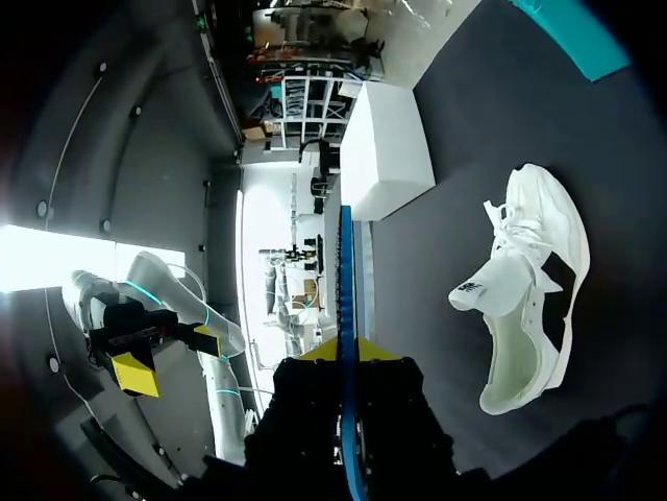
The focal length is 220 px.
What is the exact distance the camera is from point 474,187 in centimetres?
33.0

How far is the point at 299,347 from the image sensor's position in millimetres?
1808

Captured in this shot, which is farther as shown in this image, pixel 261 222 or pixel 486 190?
pixel 261 222

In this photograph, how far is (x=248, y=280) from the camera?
4198 mm

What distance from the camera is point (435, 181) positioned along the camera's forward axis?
44.8cm

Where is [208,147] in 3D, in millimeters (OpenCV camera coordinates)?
(-3000, -2338, 3560)

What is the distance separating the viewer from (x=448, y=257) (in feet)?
1.394

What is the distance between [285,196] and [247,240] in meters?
1.209

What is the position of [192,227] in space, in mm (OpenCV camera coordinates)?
(-3104, -593, 3506)

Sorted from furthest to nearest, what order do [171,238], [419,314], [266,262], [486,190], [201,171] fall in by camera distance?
[201,171] → [171,238] → [266,262] → [419,314] → [486,190]

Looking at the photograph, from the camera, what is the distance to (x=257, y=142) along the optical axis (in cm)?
431.0

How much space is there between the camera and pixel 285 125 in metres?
3.663

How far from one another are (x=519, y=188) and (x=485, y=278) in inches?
4.88

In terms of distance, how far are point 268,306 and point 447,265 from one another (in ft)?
4.550

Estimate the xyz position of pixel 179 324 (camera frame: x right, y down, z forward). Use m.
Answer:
(-0.194, 0.077, 0.187)

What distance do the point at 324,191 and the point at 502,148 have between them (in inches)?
135.71

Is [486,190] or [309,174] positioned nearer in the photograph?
[486,190]

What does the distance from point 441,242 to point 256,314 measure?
445.4cm

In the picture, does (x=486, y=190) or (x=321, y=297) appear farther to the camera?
(x=321, y=297)

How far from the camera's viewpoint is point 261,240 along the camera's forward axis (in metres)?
4.242

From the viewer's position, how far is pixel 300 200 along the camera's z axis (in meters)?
4.008

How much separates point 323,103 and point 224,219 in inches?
123.02

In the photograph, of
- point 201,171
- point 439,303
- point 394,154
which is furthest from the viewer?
point 201,171
